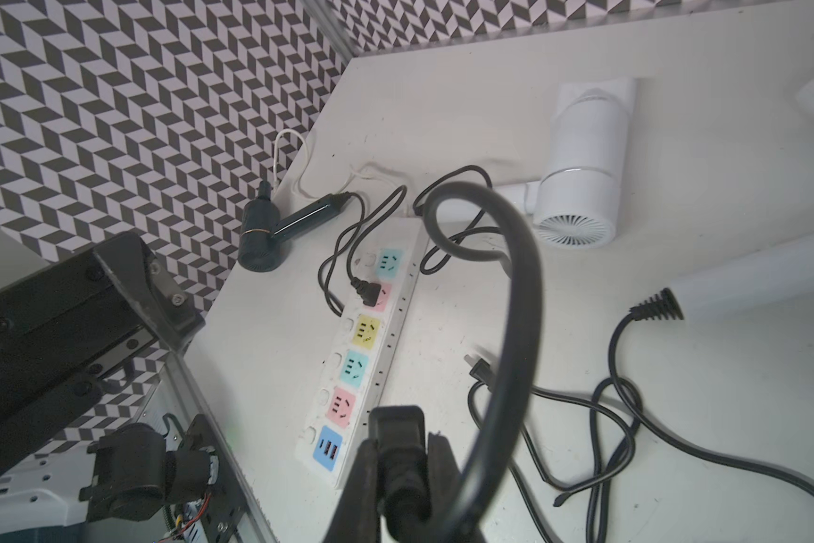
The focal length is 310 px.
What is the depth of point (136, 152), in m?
0.524
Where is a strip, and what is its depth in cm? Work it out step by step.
Pixel: (391, 320)
Opposite edges: (334, 340), (392, 359)
Size in pixels = sqrt((392 - 334)^2 + (359 - 340)^2) = 61 px
True size: about 7.5 cm
Depth = focal length * true size / size in pixels = 310 * 7.5 / 61 = 38.1 cm
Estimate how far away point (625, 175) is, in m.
0.308
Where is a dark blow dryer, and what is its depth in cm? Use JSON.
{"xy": [261, 241], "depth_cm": 53.4}
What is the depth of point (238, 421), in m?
0.470
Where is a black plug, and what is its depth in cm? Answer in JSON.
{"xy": [398, 436], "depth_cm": 9.2}
